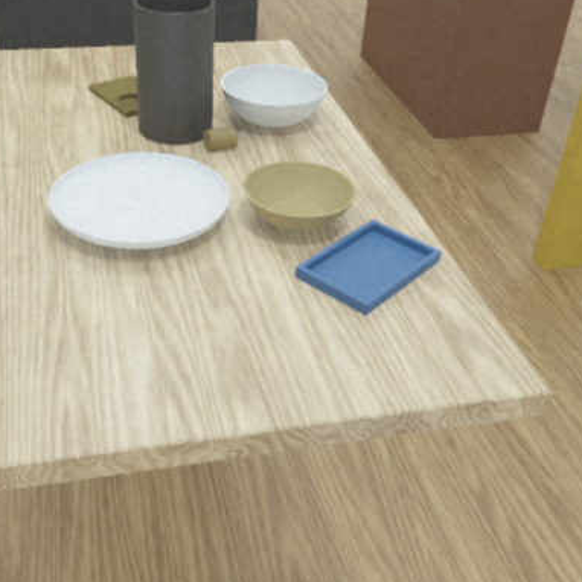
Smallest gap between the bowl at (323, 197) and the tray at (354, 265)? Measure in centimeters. 2.1 centimeters
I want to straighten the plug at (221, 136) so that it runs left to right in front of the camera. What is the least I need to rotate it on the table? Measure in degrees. 27°
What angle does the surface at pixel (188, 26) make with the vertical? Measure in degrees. 0°
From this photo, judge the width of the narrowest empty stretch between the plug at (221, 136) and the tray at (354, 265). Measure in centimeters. 23.7 centimeters
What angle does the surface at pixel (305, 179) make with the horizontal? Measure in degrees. 55°
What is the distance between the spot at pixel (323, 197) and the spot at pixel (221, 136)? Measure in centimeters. 17.7 centimeters
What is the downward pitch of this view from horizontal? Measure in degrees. 36°
